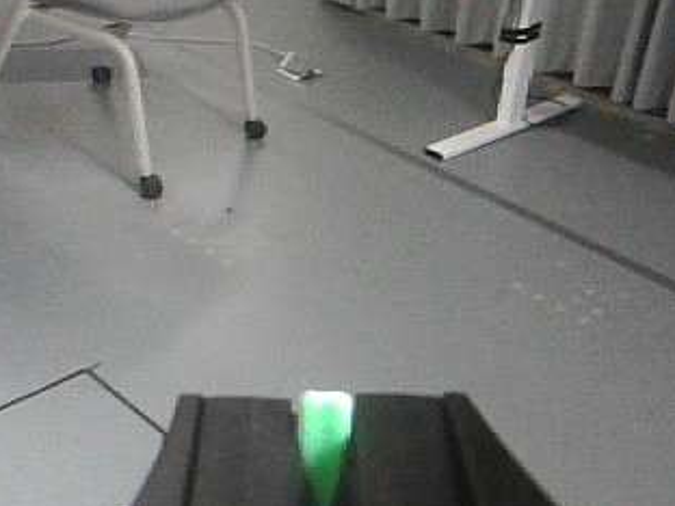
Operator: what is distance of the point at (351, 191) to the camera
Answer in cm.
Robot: 249.6
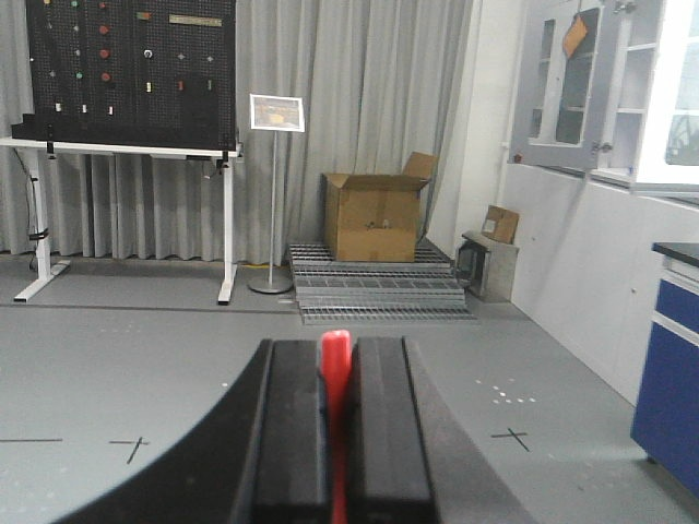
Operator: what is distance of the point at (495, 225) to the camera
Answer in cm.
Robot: 326.5
